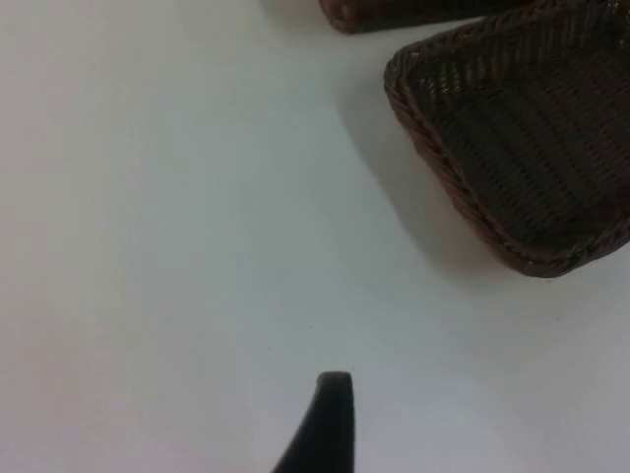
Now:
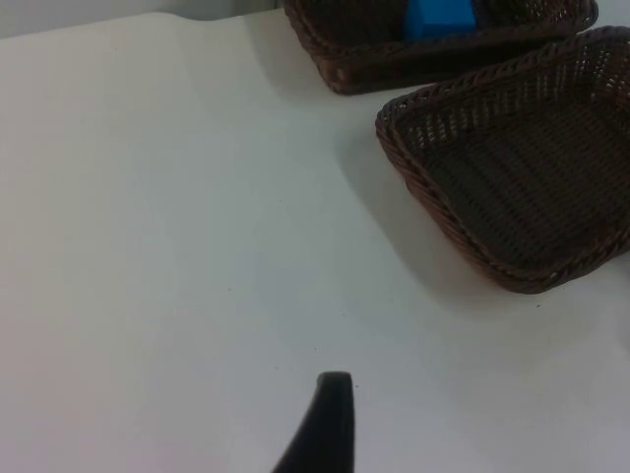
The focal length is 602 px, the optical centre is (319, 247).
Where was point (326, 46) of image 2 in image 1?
out of view
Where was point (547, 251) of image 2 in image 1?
[563, 223]
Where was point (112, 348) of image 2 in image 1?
[92, 323]
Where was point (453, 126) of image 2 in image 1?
[468, 77]
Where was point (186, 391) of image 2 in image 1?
[173, 372]
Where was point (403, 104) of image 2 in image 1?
[416, 53]
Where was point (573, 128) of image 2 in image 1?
[598, 80]
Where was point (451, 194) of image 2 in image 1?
[462, 156]
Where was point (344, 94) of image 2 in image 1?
[347, 32]
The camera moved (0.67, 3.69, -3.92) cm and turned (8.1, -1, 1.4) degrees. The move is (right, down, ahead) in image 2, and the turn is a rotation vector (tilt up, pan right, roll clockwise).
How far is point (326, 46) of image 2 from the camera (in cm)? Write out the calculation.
Match in image 1: out of view, so can't triangulate
Estimated depth ≈ 50.4 cm
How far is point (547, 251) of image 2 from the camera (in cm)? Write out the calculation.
Match in image 1: (563, 223)
Lens distortion: small
With the camera's turn undone = (563, 223) rotated by (-8.1, 1, -1.4) degrees = (577, 302)
Shift in y = 302 - 251 = 51 px
Pixels from centre = 302 - 247 = 55 px
Depth = (focal length × move down - pixels from centre × move ahead) / shift = (602 × 3.69 - 55 × (-3.92)) / 51 = (2221.38 - (-215.6)) / 51 = 2436.98 / 51 = 47.8 cm
